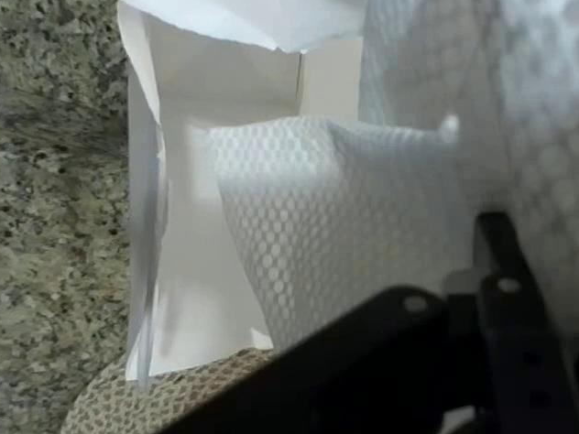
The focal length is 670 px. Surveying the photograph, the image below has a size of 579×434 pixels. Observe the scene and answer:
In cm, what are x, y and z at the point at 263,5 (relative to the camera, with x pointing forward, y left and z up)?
(30.1, 1.1, 9.4)

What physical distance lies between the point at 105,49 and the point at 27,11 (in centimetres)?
6.6

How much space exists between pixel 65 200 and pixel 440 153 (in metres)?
0.48

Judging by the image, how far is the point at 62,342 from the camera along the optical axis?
2.234 ft

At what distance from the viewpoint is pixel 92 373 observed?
27.96 inches

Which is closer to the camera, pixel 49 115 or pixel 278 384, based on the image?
pixel 278 384

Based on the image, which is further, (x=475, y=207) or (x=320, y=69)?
(x=320, y=69)

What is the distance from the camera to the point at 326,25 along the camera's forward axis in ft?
1.00

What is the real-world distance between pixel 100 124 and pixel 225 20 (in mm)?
385

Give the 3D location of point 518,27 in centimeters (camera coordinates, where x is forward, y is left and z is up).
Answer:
(12.4, -4.4, 3.7)

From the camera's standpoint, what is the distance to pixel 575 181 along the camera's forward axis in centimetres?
11.7

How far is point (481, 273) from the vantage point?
0.456ft

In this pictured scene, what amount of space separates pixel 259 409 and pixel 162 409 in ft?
2.26

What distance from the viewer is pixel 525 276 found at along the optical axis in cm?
12.5

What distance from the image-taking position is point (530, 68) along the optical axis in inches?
4.81

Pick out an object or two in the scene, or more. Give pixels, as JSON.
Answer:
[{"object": "towel", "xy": [353, 202]}]

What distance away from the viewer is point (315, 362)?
0.11 m

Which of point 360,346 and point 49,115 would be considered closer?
point 360,346
